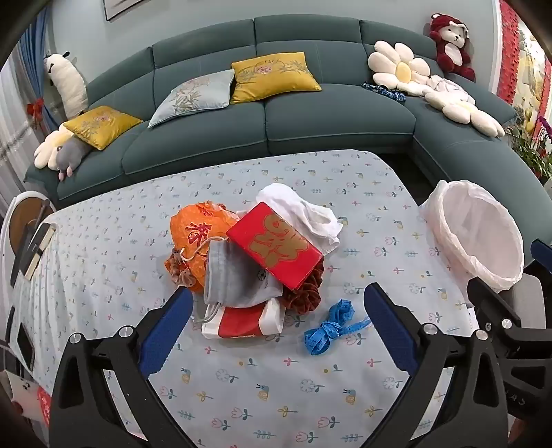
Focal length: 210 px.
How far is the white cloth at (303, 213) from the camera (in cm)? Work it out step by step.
Real span ≈ 13.3 cm
Edge pixels: (267, 185), (339, 242)
Span in pixels = √((339 - 267)² + (242 - 185)²) = 92 px
Depth = focal length · real span / span in pixels = 210 · 13.3 / 92 = 30.4 cm
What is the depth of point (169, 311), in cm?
8.3
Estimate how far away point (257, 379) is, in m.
0.20
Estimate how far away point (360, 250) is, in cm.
29.6
